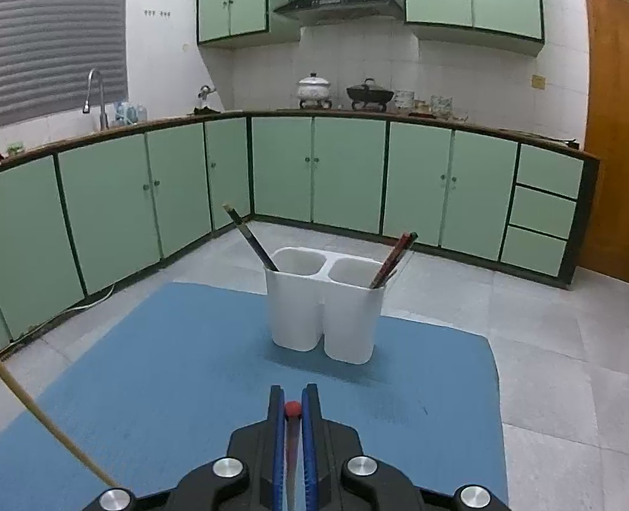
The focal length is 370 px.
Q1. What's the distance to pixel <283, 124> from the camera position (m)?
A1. approximately 2.259 m

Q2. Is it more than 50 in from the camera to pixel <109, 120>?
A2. yes

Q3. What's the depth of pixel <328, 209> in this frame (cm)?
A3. approximately 235.8 cm

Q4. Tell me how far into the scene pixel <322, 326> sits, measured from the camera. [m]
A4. approximately 0.483 m

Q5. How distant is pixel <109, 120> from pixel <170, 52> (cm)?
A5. approximately 73.7 cm

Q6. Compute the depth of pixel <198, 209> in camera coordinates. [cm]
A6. approximately 209.7 cm

